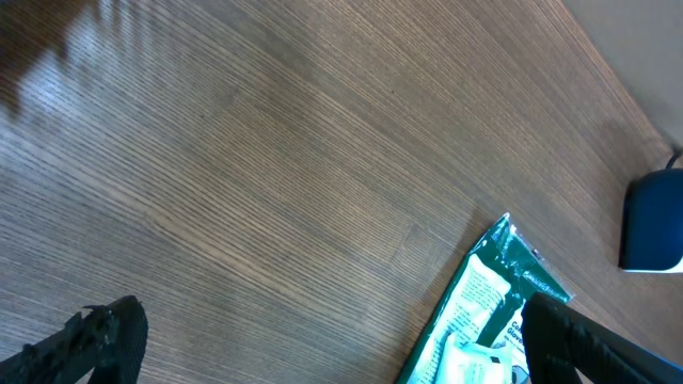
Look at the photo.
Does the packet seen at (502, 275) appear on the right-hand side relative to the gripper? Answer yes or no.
Yes.
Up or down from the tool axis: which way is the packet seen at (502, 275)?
Down.
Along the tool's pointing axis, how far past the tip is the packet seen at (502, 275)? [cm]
Around 17.6 centimetres.
